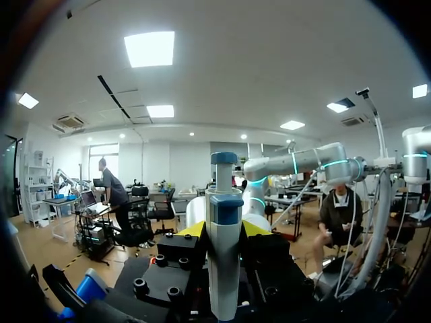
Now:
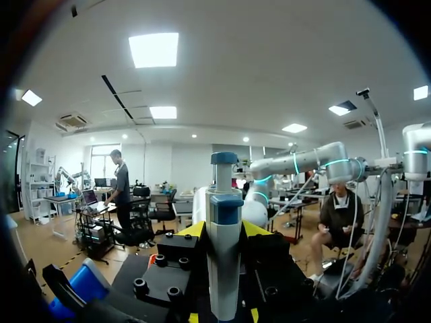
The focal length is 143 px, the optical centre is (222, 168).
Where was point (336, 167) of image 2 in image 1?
[335, 168]
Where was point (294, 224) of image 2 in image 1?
[293, 221]
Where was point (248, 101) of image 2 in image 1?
[246, 99]
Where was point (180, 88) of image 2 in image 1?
[177, 87]
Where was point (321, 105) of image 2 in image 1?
[319, 103]
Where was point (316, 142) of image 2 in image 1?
[314, 139]
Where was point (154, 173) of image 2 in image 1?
[152, 172]
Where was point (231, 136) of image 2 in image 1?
[229, 134]
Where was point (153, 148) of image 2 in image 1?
[150, 147]
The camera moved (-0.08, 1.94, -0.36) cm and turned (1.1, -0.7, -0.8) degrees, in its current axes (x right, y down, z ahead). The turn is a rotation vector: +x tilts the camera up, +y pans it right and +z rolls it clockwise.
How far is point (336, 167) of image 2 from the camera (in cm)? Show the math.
Match in image 1: (335, 168)
Lens distortion: too large to triangulate
Depth by eye: about 46.0 cm
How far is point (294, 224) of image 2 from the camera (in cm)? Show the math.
Match in image 1: (293, 221)
Lens distortion: too large to triangulate
Depth by eye: about 296.3 cm
